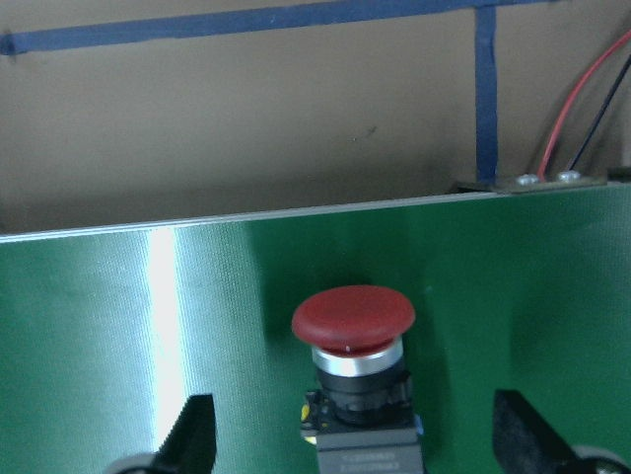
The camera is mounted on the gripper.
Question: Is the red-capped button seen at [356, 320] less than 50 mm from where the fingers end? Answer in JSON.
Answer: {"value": true}

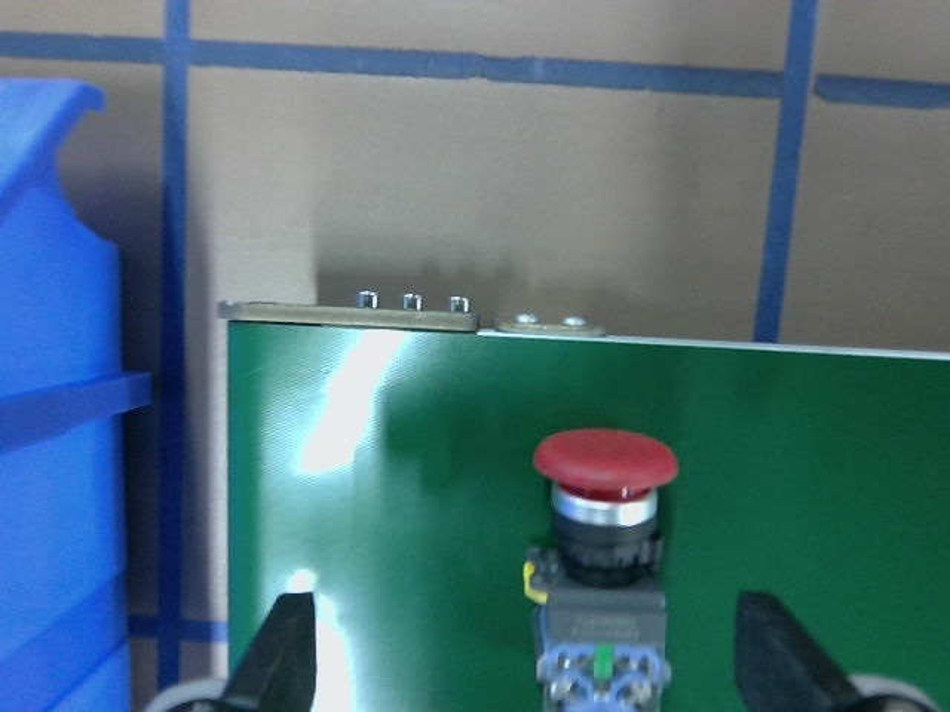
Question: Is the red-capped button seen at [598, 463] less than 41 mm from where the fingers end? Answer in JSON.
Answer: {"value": false}

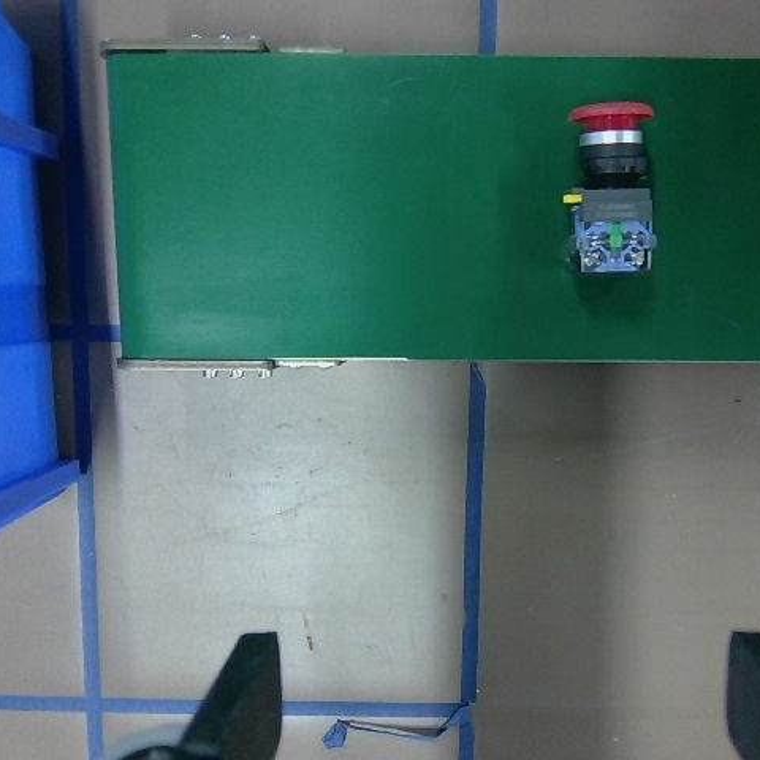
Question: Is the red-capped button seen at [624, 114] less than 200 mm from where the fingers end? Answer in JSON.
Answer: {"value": false}

